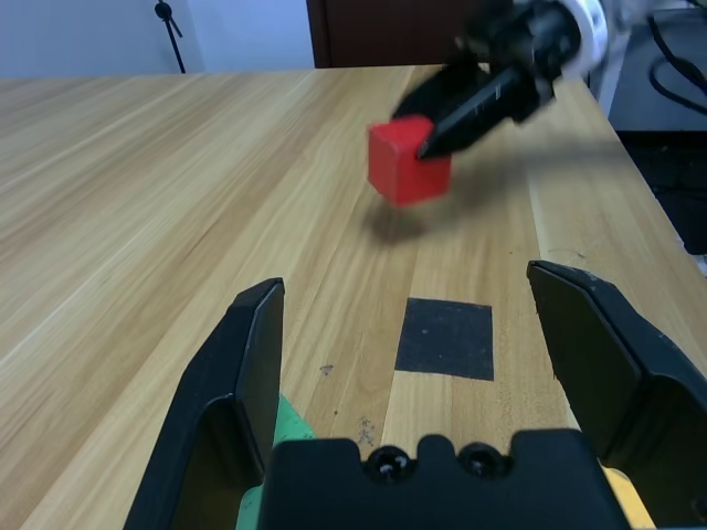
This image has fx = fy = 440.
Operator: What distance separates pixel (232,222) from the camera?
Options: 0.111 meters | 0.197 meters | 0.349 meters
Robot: 0.349 meters
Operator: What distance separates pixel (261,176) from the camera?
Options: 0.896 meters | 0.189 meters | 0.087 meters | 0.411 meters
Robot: 0.411 meters
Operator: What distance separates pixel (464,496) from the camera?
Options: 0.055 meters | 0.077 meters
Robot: 0.055 meters
